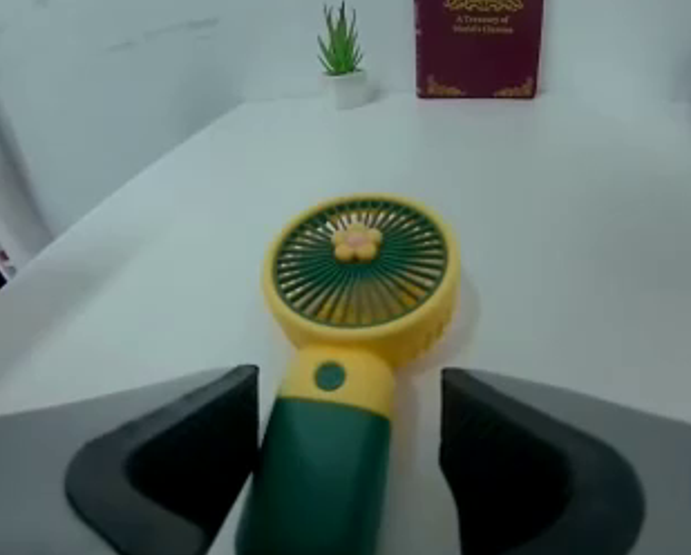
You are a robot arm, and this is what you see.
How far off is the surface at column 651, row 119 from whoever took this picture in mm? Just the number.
287

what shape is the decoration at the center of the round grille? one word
Flower

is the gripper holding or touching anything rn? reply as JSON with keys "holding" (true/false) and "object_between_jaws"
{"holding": false, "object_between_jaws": "handheld fan"}

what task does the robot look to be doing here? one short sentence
It looks to be lining up its open jaws to grasp the handheld fan by its handle.

